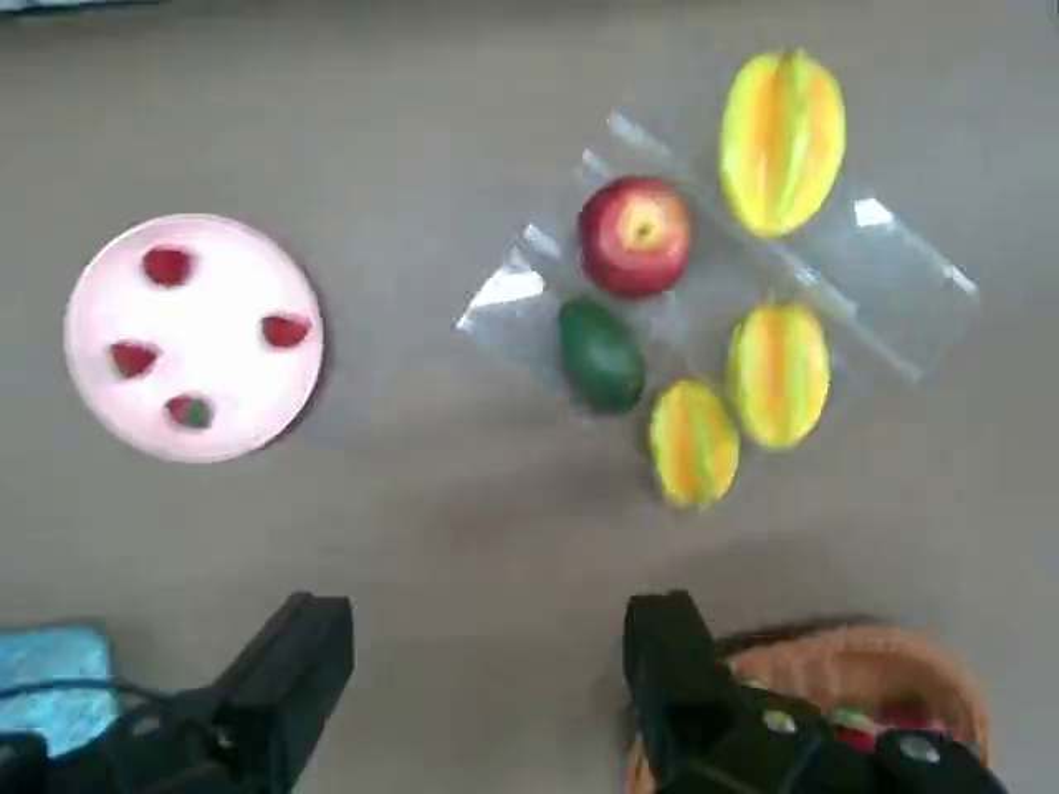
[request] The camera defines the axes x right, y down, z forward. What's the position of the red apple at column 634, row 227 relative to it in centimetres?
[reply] (6.4, -11.3, 40.9)
